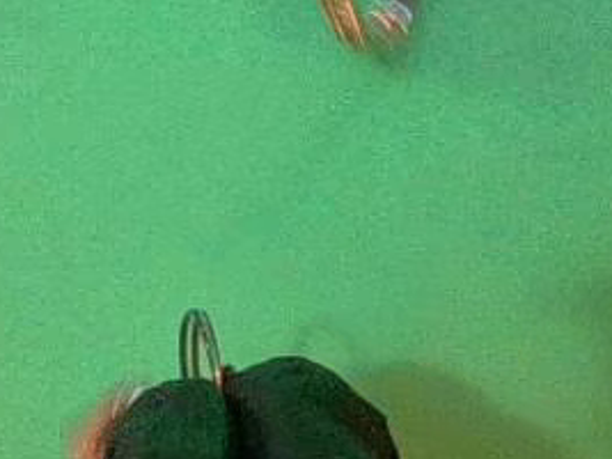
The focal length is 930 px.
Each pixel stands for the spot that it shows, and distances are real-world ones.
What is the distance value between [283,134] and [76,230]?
0.05 metres

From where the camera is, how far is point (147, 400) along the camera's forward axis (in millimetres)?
96

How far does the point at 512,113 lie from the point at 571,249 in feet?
0.05

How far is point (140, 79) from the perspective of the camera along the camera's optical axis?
0.14 m

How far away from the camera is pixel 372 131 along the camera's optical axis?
4.74 inches

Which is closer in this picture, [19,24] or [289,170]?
[289,170]

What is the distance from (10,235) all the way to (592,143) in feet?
0.38

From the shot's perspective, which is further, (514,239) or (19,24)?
(19,24)

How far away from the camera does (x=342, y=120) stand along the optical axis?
12.3 cm

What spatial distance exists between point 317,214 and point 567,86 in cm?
3.7

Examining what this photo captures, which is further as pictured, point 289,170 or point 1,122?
point 1,122

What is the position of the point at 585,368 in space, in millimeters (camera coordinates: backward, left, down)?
(-111, -31, 16)

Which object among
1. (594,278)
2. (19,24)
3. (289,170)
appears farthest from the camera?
(19,24)

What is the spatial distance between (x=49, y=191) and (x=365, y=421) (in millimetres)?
89

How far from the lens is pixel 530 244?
112mm

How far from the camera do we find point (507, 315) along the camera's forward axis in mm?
115

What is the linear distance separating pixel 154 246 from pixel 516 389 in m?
0.06

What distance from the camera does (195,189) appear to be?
14.2 cm

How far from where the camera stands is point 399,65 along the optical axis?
11.6 centimetres

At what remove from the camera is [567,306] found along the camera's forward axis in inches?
4.36

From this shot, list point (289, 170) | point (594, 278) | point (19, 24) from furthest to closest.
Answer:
point (19, 24) > point (289, 170) > point (594, 278)

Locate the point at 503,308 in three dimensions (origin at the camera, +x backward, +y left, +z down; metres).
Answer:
(-0.116, -0.023, 0.010)

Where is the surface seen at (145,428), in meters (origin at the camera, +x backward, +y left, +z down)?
(-0.083, 0.015, 0.018)
